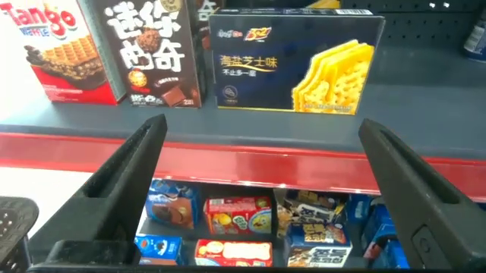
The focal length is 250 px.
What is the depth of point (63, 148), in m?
0.265
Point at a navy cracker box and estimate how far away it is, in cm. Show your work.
Position in the image: (296, 64)
Edges: (212, 55), (371, 63)
Apparent span = √((371 - 212)² + (63 - 55)²) = 159 px
True span ≈ 15.6 cm
Distance = focal length × true span / apparent span = 250 × 15.6 / 159 = 24.5 cm
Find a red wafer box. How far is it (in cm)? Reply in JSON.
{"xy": [57, 49], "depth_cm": 26.2}
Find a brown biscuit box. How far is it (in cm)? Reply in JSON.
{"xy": [152, 49], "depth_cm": 25.1}
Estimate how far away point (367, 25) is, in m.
0.220
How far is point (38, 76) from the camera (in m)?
0.291
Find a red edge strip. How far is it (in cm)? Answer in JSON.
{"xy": [250, 163], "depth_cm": 24.7}
